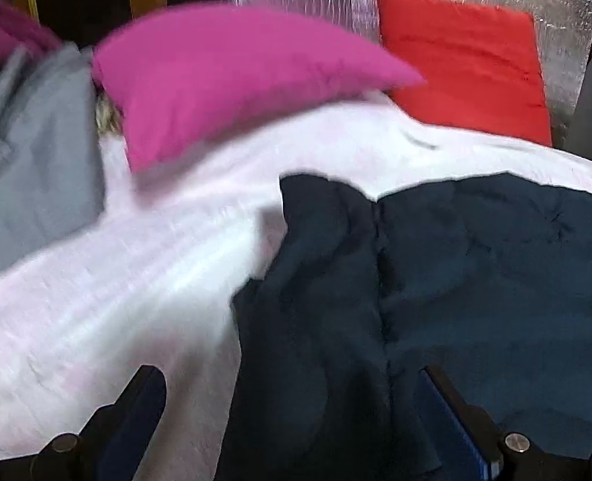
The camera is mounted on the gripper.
- range to the point at <271, 38>: 0.39 metres
- camera-to-pale pink sheet at <56, 329> distance: 0.26 metres
- camera-to-grey garment at <27, 178> distance: 0.37 metres
- more distant of the navy garment at <491, 317> / the point at <301, 156>: The point at <301, 156>
- greater camera distance (the point at <4, 268>, the point at <11, 313>): The point at <4, 268>
